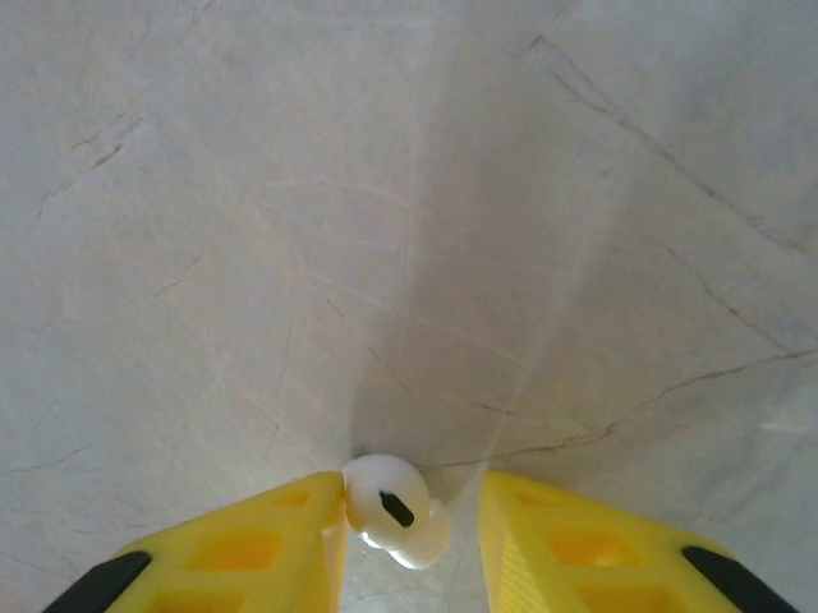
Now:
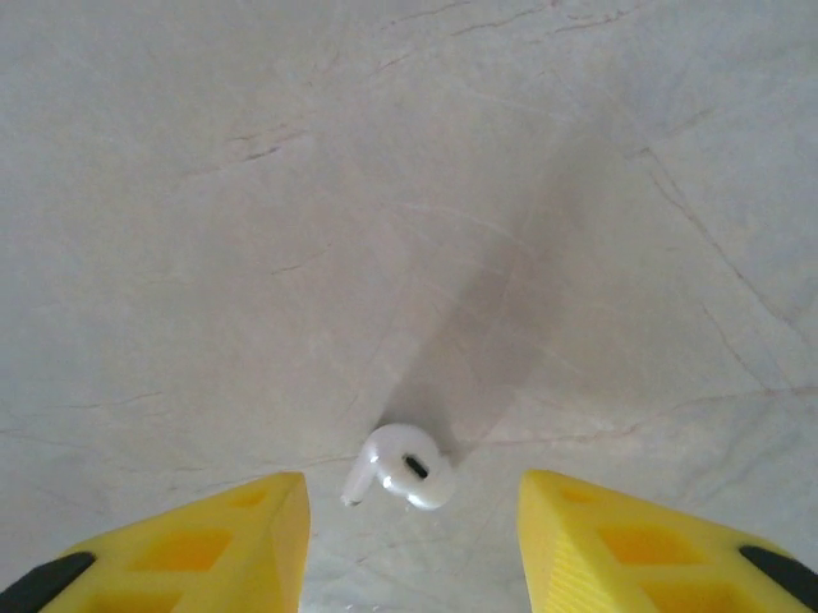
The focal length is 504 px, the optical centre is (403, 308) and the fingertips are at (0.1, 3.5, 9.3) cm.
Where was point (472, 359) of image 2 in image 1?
[390, 363]
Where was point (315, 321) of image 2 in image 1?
[212, 343]
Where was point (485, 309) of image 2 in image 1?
[388, 298]
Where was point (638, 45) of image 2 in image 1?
out of view
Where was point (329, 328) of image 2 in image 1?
[228, 350]
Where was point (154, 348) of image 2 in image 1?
[71, 397]
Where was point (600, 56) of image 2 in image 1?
out of view
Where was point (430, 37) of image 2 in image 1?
out of view
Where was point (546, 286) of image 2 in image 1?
[455, 255]
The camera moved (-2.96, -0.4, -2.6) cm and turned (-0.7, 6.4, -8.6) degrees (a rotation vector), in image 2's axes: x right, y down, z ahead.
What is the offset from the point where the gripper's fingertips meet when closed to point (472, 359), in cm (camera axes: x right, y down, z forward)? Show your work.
Match in image 1: (390, 363)
Lens distortion: small
Corrected for the turn = (390, 363) rotated by (0.7, -6.4, 8.6) degrees = (326, 350)
Parallax in x = 326 − 472 = -146 px
Pixels from centre = 326 − 403 = -77 px
Depth = (focal length × move right − pixels from centre × move ahead) ÷ parallax = (504 × (-2.96) − (-77) × (-2.6)) ÷ (-146) = (-1491.84 − 200.2) ÷ (-146) = -1692.04 ÷ (-146) = 11.6 cm
Right of the camera = (x − centre x) × depth ÷ focal length = (472 − 403) × 11.6 ÷ 504 = 1.6 cm
Down from the camera = (y − centre y) × depth ÷ focal length = (359 − 308) × 11.6 ÷ 504 = 1.2 cm
Offset = (right, down, depth) − fingertips = (1.6, 1.2, 11.6) − (0.1, 3.5, 9.3) = (1.5, -2.3, 2.3) cm
Would the fingertips close on that exact spot? no
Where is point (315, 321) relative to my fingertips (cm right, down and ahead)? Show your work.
Match in image 1: (212, 343)
Lens distortion: small
Corrected for the turn = (212, 343) rotated by (0.7, -6.4, 8.6) degrees = (142, 304)
Parallax in x = 142 − 315 = -173 px
Pixels from centre = 142 − 403 = -261 px
Depth = (focal length × move right − pixels from centre × move ahead) ÷ parallax = (504 × (-2.96) − (-261) × (-2.6)) ÷ (-173) = (-1491.84 − 678.6) ÷ (-173) = -2170.44 ÷ (-173) = 12.5 cm
Right of the camera = (x − centre x) × depth ÷ focal length = (315 − 403) × 12.5 ÷ 504 = -2.2 cm
Down from the camera = (y − centre y) × depth ÷ focal length = (321 − 308) × 12.5 ÷ 504 = 0.3 cm
Offset = (right, down, depth) − fingertips = (-2.2, 0.3, 12.5) − (0.1, 3.5, 9.3) = (-2.3, -3.2, 3.2) cm
Would the fingertips close on that exact spot? no
